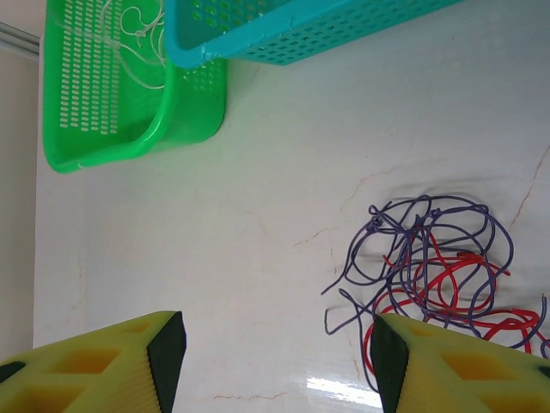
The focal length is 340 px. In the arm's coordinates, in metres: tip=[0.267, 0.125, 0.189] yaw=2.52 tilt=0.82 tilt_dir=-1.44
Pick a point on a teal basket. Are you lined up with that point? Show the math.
Teal basket: pixel (276, 32)
Spot straight below the gripper: (425, 274)
Error right in the image: about -0.054 m
Error up in the image: about 0.146 m
Image right, in the arm's axes = (cos(yaw), sin(yaw)) = (cos(2.52), sin(2.52)) = (-0.813, 0.582)
Image up, in the arm's axes = (-sin(yaw), cos(yaw)) = (-0.582, -0.813)
Move = error right * image right + error up * image up = -0.054 * (-0.813, 0.582) + 0.146 * (-0.582, -0.813) = (-0.041, -0.150) m
Target = tip + move = (0.267, 0.125) + (-0.041, -0.150) = (0.226, -0.025) m
Length of the move = sqrt((-0.041)^2 + (-0.150)^2) = 0.156 m
Lined up (within 0.02 m)? 0.156 >= 0.02, so no
